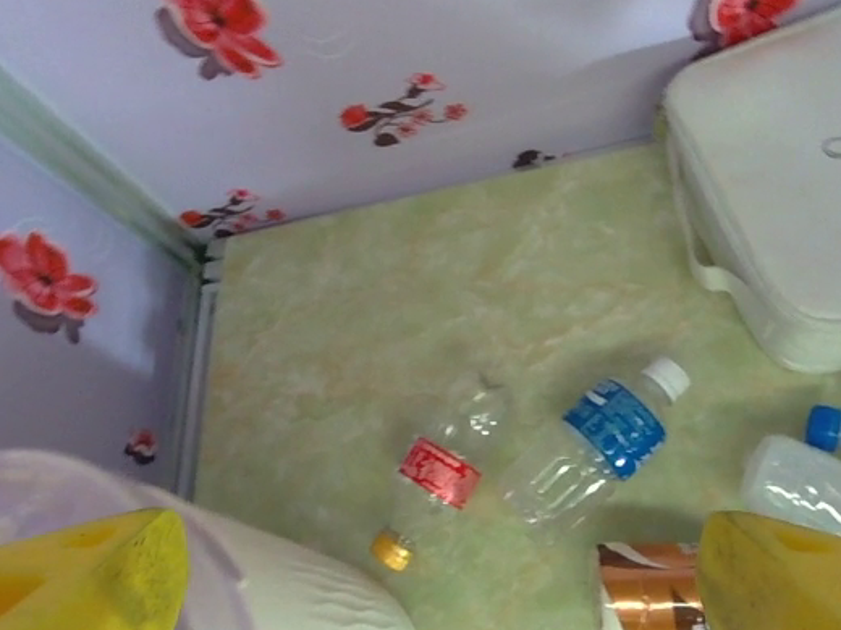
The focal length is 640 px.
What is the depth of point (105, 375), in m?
0.612
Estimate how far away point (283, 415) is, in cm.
59.4
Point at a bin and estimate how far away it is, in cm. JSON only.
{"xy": [304, 629], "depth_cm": 30.2}
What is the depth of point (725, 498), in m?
0.455
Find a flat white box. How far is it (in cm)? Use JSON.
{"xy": [822, 176], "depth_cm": 44.4}
